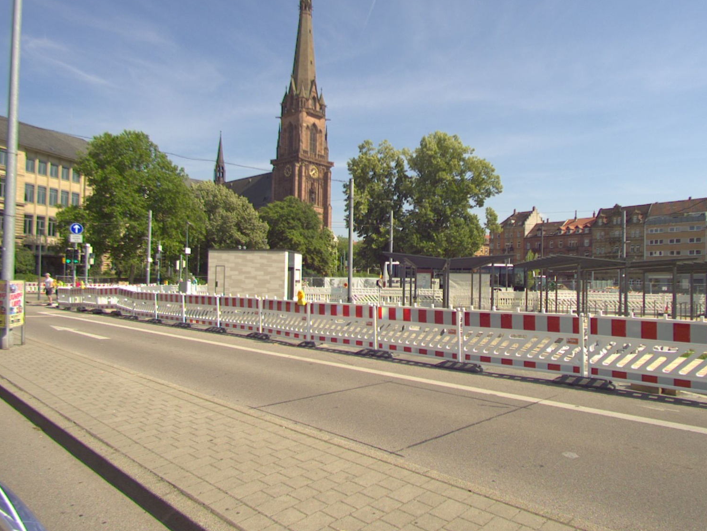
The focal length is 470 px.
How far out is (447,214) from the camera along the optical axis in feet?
184

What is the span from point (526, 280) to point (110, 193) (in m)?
56.9

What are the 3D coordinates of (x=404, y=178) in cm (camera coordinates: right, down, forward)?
(707, -1165, 6519)

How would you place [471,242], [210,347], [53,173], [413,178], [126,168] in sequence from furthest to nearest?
[53,173]
[413,178]
[126,168]
[471,242]
[210,347]

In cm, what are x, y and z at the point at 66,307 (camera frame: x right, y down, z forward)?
(-1481, 211, 2555)

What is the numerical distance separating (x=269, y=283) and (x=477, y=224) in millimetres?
43829

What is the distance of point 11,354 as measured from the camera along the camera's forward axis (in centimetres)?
863

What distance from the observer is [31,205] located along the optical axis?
72101mm

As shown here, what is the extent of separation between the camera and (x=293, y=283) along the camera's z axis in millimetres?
23138

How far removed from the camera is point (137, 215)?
6201cm

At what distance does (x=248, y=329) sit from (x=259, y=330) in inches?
22.9

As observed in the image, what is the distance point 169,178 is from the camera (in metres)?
65.1

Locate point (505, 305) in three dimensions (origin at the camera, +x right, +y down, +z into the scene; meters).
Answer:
(8.26, 2.10, 25.21)

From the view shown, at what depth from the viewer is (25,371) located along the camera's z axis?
7044 mm

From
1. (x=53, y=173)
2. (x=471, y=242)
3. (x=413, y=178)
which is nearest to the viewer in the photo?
(x=471, y=242)

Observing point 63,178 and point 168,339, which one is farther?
point 63,178

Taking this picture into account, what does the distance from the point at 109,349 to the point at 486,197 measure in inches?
2176

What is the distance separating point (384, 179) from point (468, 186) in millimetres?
14447

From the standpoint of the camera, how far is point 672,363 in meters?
8.88

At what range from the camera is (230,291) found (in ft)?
72.7

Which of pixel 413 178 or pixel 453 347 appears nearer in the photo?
pixel 453 347

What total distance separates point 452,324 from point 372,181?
56.4 meters
